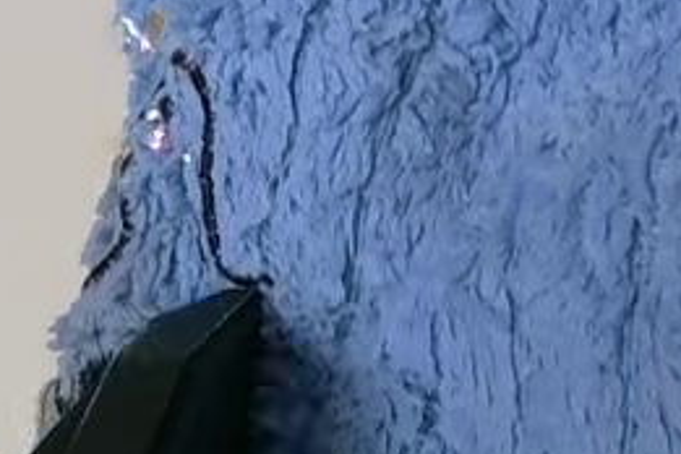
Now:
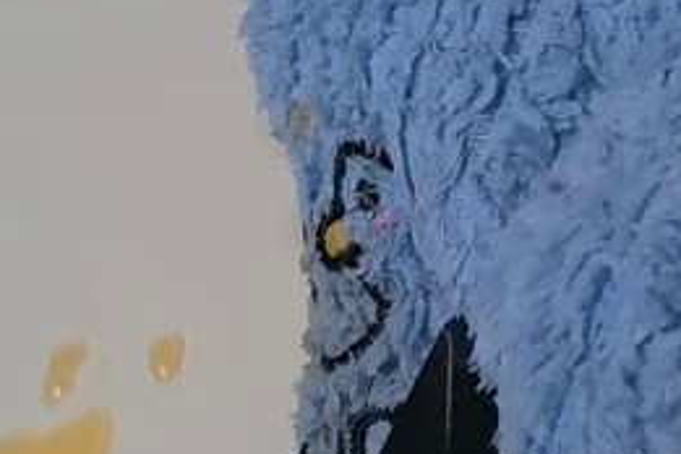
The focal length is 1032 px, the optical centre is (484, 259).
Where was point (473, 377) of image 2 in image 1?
moved
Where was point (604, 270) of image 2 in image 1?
moved
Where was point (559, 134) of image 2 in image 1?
moved
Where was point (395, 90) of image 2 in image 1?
moved
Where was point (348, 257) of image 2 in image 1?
moved
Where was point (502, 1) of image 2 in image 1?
moved
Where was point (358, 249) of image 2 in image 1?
moved
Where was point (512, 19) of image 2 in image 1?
moved
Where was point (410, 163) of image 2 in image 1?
moved
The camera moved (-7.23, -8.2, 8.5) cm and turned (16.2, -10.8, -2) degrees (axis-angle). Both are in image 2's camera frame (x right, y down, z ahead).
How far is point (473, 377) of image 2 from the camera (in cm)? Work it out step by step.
In image 1: it moved, so can't triangulate
Depth ~ 9.3 cm
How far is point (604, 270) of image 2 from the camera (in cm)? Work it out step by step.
In image 1: it moved, so can't triangulate
Depth ~ 8.6 cm
